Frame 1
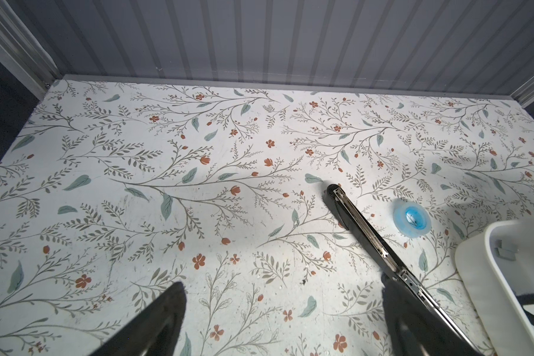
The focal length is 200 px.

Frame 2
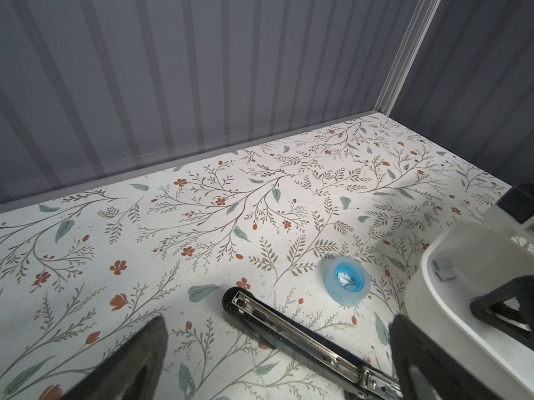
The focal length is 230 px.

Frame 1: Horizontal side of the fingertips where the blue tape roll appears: right
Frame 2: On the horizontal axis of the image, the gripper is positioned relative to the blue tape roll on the left.
